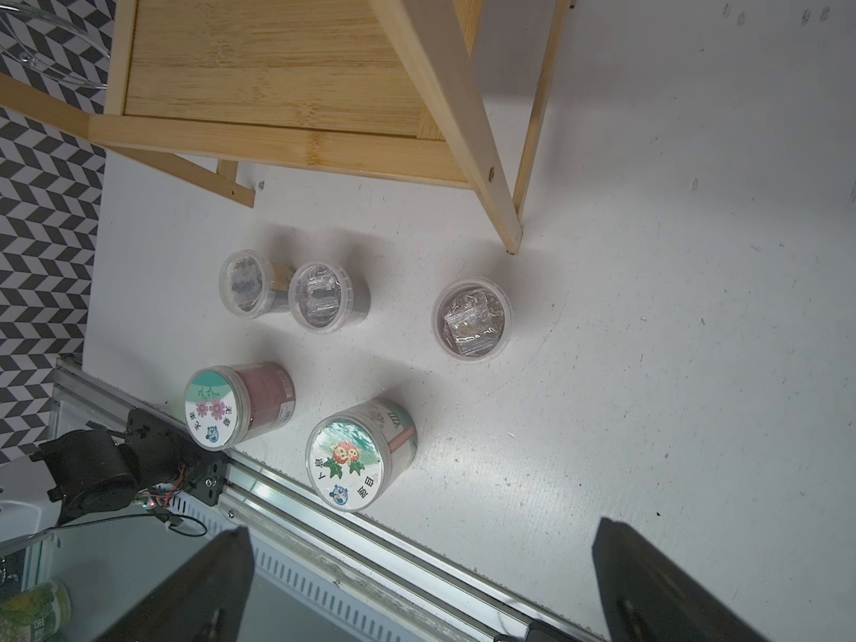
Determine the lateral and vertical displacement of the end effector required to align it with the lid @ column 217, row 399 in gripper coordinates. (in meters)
0.191 m to the left; 0.130 m down
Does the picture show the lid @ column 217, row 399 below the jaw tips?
No
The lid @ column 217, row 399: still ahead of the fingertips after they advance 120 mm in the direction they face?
Yes
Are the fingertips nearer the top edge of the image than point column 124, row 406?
No
